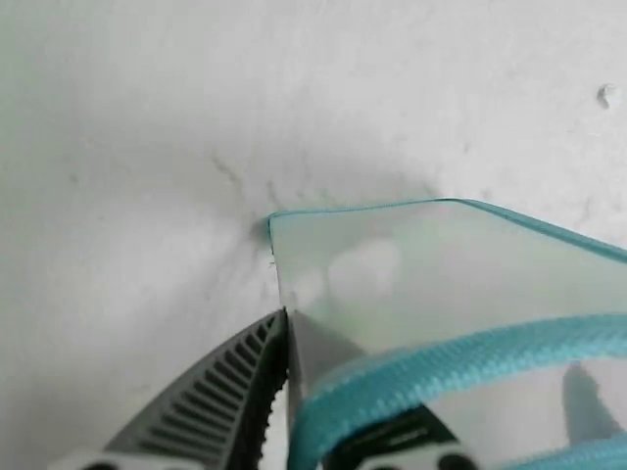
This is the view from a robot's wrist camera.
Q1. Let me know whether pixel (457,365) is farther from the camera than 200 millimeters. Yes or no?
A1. No

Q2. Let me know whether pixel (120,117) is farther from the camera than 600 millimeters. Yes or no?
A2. No

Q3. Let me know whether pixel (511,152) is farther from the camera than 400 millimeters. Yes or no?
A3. No

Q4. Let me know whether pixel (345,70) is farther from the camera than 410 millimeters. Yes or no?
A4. No

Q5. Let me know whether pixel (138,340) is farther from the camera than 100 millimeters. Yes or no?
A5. Yes

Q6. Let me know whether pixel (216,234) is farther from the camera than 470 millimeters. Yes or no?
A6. No

